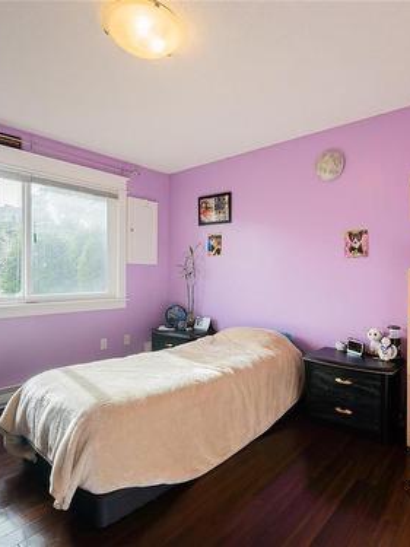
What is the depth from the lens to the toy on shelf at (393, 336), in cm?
250.2
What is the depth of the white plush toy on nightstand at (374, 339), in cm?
254.5
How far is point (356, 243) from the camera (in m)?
2.73
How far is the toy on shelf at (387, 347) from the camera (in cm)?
243.0
